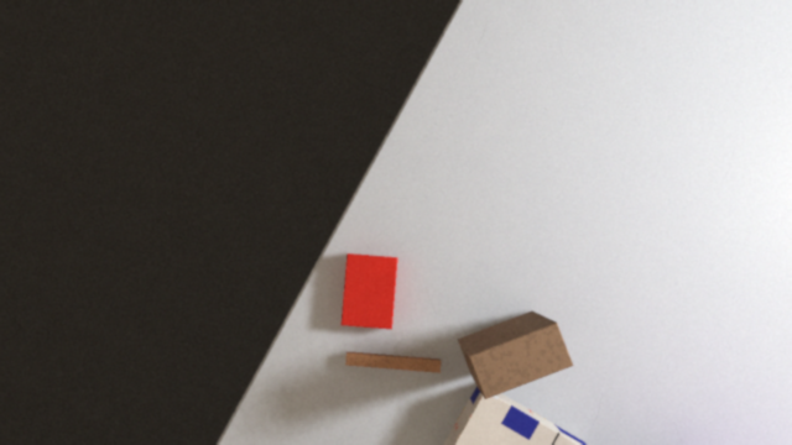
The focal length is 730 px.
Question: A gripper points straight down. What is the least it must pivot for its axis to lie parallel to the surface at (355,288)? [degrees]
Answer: 90

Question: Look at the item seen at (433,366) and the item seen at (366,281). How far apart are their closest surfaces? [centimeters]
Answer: 2.1

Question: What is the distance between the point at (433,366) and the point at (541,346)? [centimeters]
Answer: 10.7

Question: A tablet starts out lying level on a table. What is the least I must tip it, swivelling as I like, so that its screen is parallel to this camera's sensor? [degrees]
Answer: 2

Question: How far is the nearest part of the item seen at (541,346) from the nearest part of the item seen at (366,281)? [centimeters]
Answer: 5.2

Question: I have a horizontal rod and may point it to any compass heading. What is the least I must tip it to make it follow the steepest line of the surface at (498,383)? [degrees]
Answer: 0

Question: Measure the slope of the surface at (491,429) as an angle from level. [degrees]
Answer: 0

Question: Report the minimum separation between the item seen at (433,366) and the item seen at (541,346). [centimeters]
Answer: 1.8

